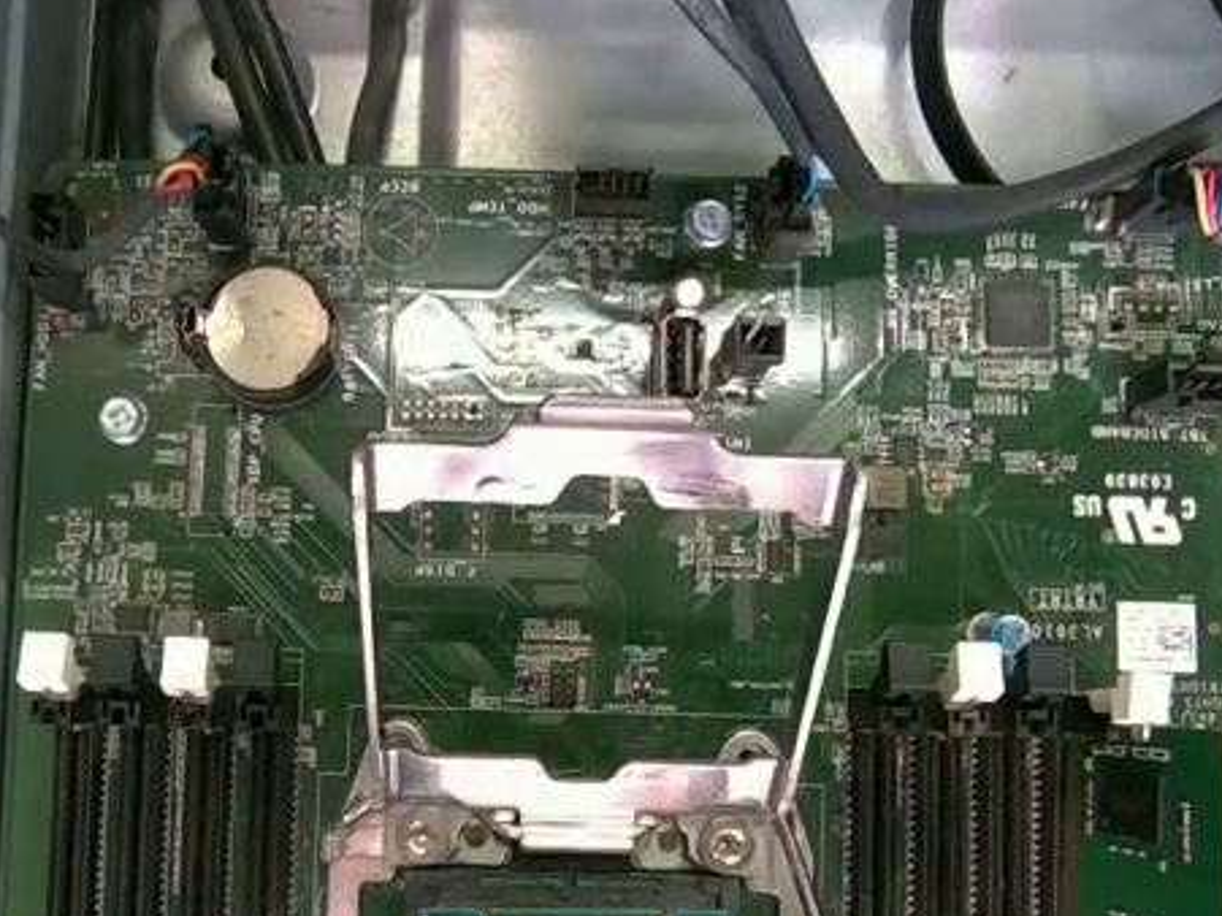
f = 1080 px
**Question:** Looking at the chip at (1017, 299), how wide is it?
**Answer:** 1.1 centimeters

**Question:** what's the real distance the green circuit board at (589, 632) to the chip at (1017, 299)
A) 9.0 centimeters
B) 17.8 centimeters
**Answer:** A

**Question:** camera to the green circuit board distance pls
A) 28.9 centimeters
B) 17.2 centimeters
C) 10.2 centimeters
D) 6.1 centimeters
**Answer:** B

